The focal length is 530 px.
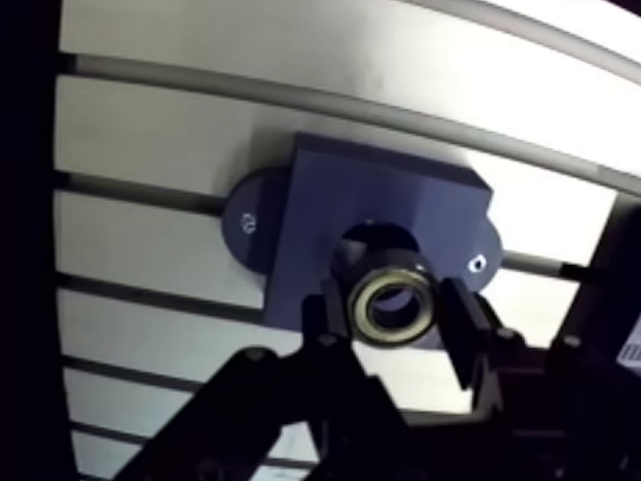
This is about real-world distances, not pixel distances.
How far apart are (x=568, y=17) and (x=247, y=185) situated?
147 mm

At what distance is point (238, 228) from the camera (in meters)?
0.21

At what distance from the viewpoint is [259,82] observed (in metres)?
0.20

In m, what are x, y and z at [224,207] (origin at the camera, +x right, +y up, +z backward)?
(-0.040, 0.014, -0.221)

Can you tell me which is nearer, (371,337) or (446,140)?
(371,337)

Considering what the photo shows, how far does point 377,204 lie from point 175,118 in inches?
3.32

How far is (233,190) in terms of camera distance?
20.5cm

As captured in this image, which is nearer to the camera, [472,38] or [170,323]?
[472,38]

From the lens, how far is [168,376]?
25.3cm

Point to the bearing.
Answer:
[392,304]

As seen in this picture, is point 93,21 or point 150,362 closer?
point 93,21

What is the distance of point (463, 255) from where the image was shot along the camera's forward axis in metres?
0.20

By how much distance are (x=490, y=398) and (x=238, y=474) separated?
0.198 feet

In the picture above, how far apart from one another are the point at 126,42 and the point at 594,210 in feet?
0.70

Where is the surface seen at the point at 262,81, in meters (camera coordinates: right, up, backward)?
(-0.022, 0.062, -0.200)

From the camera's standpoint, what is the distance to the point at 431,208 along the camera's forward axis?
0.19m

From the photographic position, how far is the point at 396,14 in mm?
184

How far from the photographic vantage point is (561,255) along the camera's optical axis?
0.23m
